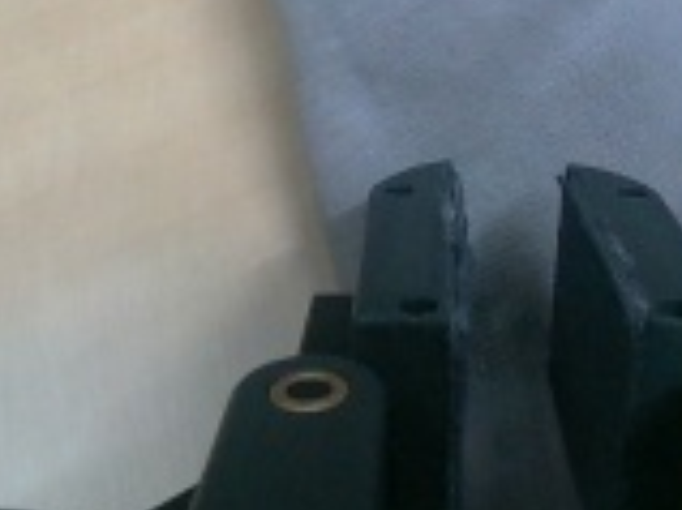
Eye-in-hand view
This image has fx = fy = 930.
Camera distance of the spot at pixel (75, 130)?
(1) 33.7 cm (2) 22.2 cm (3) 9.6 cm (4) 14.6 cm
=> (4) 14.6 cm
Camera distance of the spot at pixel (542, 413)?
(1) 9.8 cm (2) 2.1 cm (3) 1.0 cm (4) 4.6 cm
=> (1) 9.8 cm
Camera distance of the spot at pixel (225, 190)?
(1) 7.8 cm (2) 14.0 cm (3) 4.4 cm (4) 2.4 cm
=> (2) 14.0 cm
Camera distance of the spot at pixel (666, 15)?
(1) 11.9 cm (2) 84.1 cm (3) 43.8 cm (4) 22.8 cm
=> (1) 11.9 cm
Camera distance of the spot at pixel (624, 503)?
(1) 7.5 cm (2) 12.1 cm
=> (1) 7.5 cm
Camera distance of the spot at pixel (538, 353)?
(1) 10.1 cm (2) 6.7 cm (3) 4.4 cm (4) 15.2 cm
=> (1) 10.1 cm
